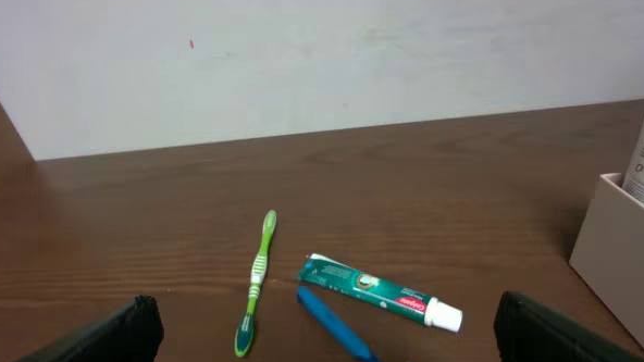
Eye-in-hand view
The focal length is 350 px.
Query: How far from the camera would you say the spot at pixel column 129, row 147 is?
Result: Roughly 0.624 m from the viewpoint.
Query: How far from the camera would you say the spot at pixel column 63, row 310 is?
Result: Roughly 0.322 m from the viewpoint.
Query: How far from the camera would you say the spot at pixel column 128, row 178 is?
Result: Roughly 0.540 m from the viewpoint.
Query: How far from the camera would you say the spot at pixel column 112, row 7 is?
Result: Roughly 0.502 m from the viewpoint.
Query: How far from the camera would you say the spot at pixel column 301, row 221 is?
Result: Roughly 0.402 m from the viewpoint.
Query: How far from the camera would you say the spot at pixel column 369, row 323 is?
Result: Roughly 0.278 m from the viewpoint.
